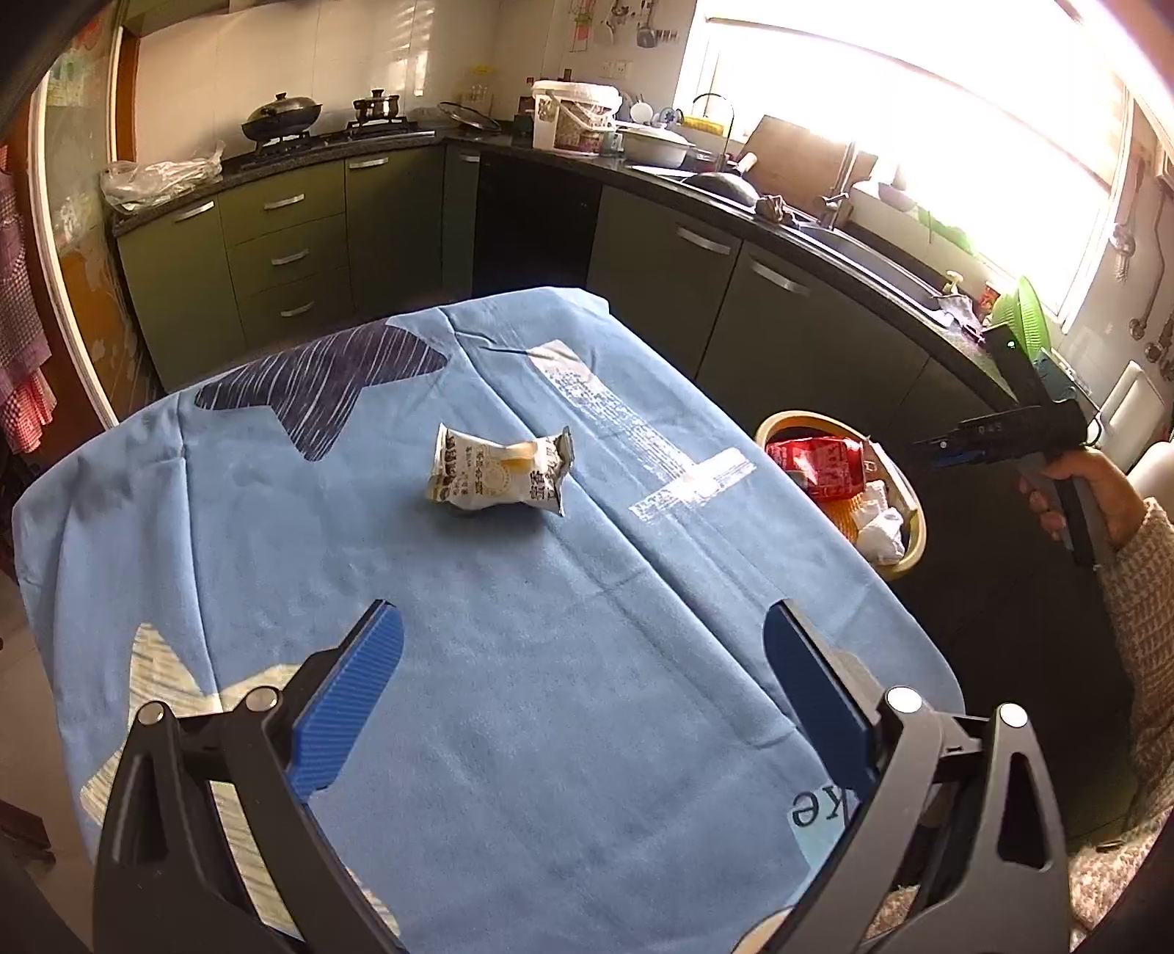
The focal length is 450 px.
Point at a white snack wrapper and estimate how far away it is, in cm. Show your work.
Pixel: (475, 472)
Endpoints: (434, 463), (568, 471)
Span in the image = √((568 - 434)² + (471 - 463)²) = 134 px
True span ≈ 8.3 cm
Distance = focal length · true span / span in the image = 450 · 8.3 / 134 = 27.9 cm
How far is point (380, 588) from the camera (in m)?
0.228
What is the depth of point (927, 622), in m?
0.699
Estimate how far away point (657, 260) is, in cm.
89.4
